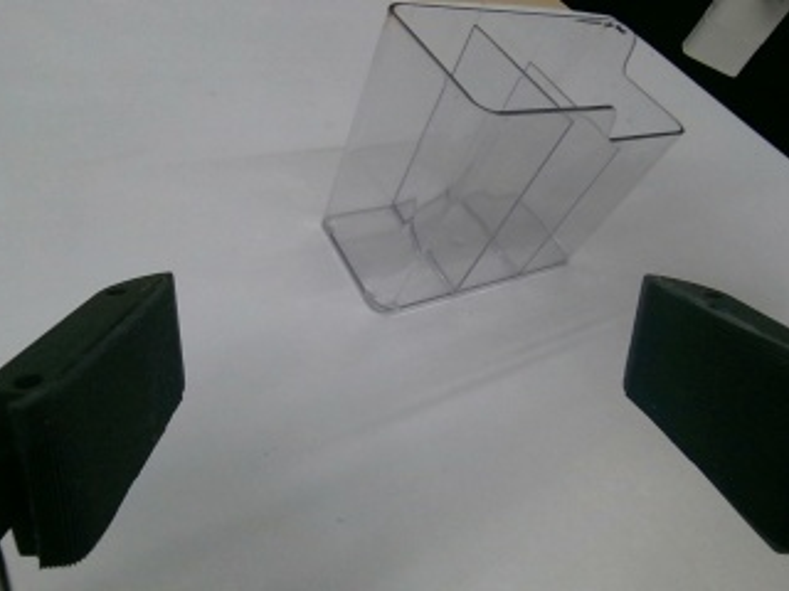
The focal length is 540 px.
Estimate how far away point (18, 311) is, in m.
0.182
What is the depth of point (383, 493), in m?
0.182
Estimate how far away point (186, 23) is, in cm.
31.7
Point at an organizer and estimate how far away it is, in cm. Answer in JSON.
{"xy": [509, 136], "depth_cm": 16.4}
